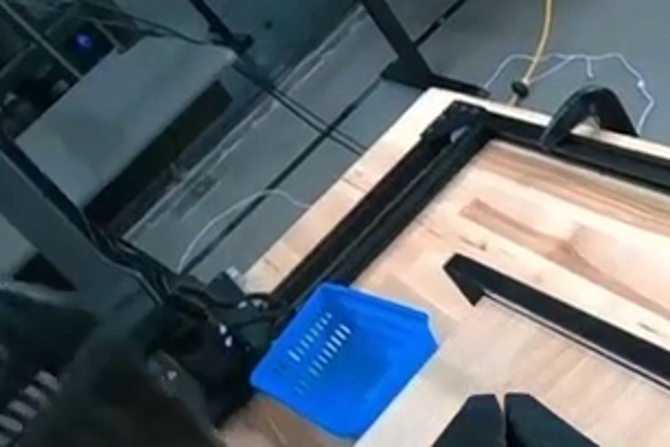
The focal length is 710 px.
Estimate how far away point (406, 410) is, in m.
0.378
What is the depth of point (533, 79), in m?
2.673
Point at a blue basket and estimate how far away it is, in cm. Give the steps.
Pixel: (353, 345)
Edge pixels: (303, 415), (390, 300)
Apparent size = sqrt((390 - 303)^2 + (415 - 300)^2) = 144 px
Actual size ≈ 12.7 cm
Distance from the camera = focal length * actual size / apparent size = 710 * 12.7 / 144 = 62.6 cm
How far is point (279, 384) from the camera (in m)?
0.644
